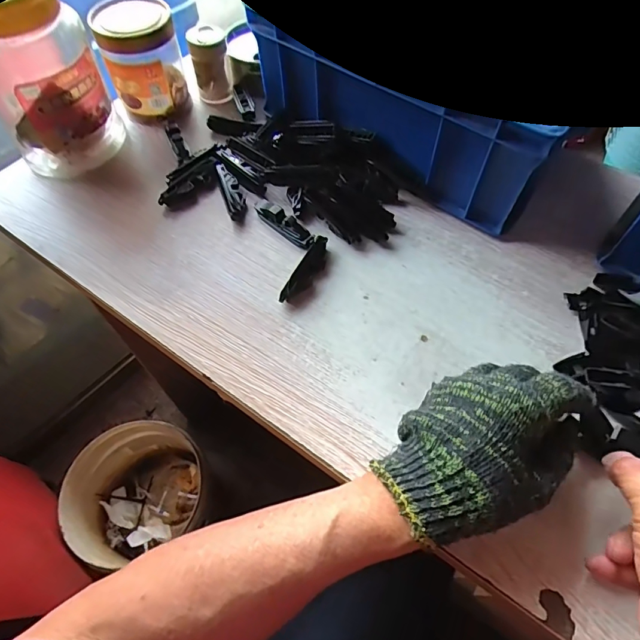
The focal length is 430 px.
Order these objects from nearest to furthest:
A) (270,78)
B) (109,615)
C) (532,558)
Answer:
1. (109,615)
2. (532,558)
3. (270,78)

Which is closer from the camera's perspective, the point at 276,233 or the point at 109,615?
the point at 109,615

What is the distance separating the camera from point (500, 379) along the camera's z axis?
29.3 cm

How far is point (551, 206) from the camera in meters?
0.448

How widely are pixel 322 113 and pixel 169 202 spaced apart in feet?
0.631

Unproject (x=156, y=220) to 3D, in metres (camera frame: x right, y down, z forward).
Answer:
(-0.177, -0.107, 0.468)

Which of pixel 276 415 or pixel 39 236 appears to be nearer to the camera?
pixel 276 415

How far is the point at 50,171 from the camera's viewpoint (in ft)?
1.663

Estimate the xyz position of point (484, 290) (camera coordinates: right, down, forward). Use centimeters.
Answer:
(15.6, -2.8, 41.1)

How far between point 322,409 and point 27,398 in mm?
1122

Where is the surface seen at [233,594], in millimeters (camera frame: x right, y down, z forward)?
(-52, 166, 262)

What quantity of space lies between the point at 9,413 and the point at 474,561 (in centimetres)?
124.2

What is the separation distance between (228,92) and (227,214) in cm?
20.7

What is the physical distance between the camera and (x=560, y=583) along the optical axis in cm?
29.0

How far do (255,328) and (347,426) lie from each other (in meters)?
0.122

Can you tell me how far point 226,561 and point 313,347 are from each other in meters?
0.177

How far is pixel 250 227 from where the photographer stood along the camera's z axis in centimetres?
45.8

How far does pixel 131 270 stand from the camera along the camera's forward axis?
1.442 ft

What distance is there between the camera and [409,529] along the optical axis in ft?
0.846

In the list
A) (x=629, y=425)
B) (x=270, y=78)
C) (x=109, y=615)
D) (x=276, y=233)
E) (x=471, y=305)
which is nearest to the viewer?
(x=109, y=615)

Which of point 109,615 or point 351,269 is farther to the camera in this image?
point 351,269

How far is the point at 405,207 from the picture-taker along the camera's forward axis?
1.525ft

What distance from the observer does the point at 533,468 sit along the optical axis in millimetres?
266
